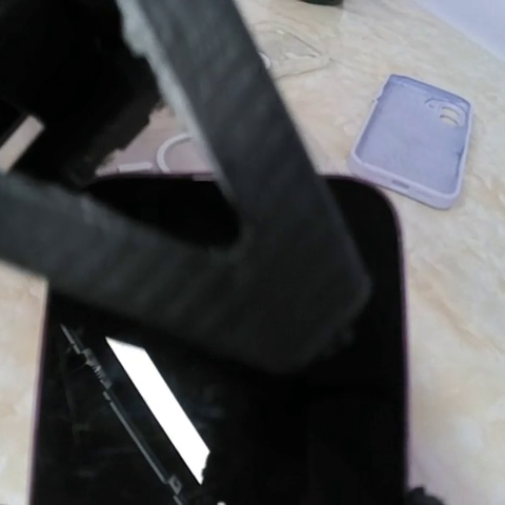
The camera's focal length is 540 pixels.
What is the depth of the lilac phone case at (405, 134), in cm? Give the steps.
Real span ≈ 7.6 cm
Endpoints: (367, 119), (465, 159)
Span in the image = √((465 - 367)² + (159 - 119)²) = 106 px
Depth = focal length · real span / span in the image = 540 · 7.6 / 106 = 38.7 cm
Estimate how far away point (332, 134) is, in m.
0.37
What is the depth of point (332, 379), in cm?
9.4
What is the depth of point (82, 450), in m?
0.10
